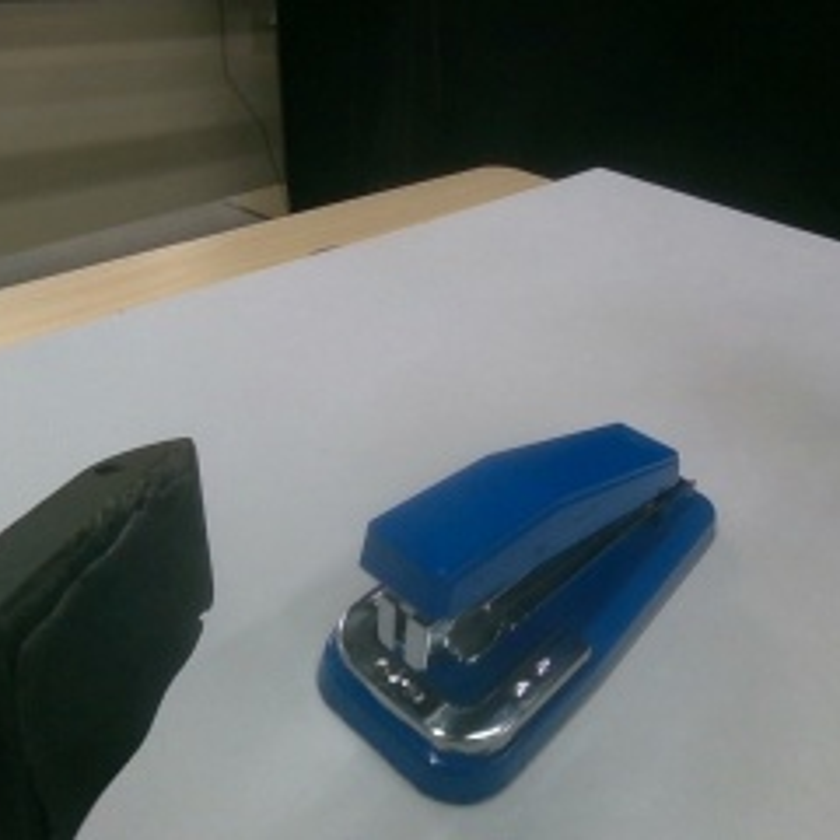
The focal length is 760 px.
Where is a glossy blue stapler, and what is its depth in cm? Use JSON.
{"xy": [530, 561], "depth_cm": 17.7}
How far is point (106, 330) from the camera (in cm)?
33.0
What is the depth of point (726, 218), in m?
0.539
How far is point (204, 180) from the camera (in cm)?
162.9
